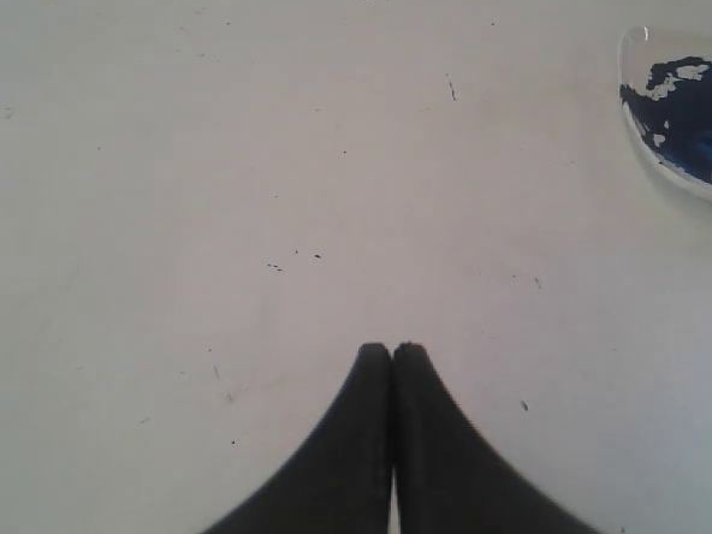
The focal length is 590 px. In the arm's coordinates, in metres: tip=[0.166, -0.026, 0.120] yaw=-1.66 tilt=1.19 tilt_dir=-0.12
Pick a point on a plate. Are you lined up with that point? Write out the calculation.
Plate: pixel (656, 160)
Going straight down, the gripper lands: below the image
Gap right in the image ≈ 0.185 m
Gap up in the image ≈ 0.253 m
Image right, in the arm's axes = (cos(yaw), sin(yaw)) = (cos(-1.66), sin(-1.66)) = (-0.089, -0.996)
Image up, in the arm's axes = (-sin(yaw), cos(yaw)) = (0.996, -0.089)
Move = gap right × image right + gap up × image up = 0.185 × (-0.089, -0.996) + 0.253 × (0.996, -0.089) = (0.236, -0.207) m
New position = tip + move = (0.166, -0.026) + (0.236, -0.207) = (0.402, -0.233) m
Distance to move = √(0.236² + (-0.207)²) = 0.314 m
Lined up (within 0.02 m)? 0.314 ≥ 0.02, so no
